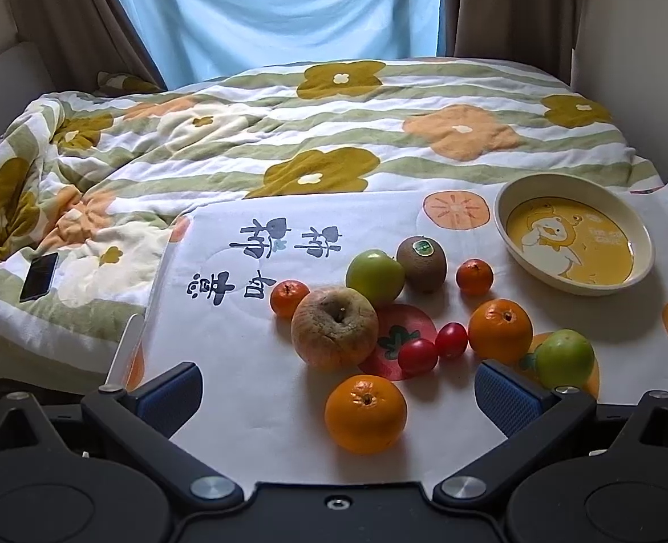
Question: How far are the orange at (x=366, y=414) and the phone at (x=39, y=277) from each other? Give it in mm.
Answer: 814 millimeters

Question: Is the distance from the camera to the phone at (x=39, y=277) greater than the distance to the kiwi at (x=421, y=264)? Return a boolean.
Answer: True

Question: Report the depth value at the orange at (x=366, y=414). Give it in mm.
Answer: 286 millimeters

